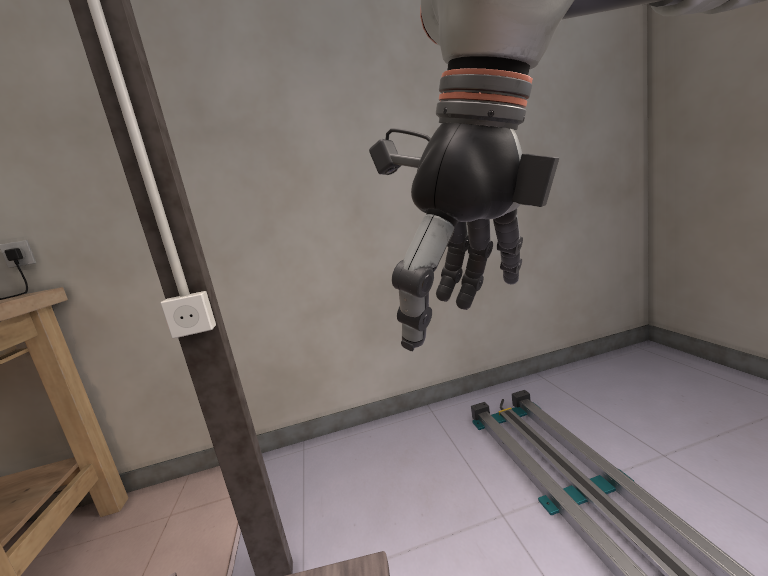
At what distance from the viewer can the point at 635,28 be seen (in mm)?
1574

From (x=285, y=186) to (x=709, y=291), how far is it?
1937mm

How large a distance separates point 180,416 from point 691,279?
2391 millimetres

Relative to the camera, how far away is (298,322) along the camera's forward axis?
4.825ft

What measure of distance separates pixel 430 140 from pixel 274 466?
1.539 meters

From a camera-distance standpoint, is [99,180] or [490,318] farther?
[490,318]

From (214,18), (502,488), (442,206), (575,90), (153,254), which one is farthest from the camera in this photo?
(575,90)

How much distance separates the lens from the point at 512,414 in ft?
4.747

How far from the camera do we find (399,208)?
148.0cm

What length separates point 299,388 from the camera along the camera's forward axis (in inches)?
60.00

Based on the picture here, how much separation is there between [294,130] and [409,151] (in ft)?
1.543

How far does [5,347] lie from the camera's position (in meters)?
1.036

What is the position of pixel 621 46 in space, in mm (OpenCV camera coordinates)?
(1089, -1108, 1575)

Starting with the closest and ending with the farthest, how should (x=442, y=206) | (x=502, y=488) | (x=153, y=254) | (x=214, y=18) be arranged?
(x=442, y=206)
(x=153, y=254)
(x=502, y=488)
(x=214, y=18)

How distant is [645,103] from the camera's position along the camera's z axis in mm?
1655

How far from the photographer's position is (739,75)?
1.309m

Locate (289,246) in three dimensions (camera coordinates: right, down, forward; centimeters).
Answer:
(-38.7, -17.0, 140.7)

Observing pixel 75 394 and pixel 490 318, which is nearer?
pixel 75 394

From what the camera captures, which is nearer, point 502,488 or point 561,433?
point 502,488

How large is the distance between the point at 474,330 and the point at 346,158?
0.981 m

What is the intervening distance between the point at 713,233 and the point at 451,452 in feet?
4.864

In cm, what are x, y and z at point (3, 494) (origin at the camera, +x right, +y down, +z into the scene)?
(-128.4, 69.7, 115.9)

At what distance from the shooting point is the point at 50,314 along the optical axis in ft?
3.951
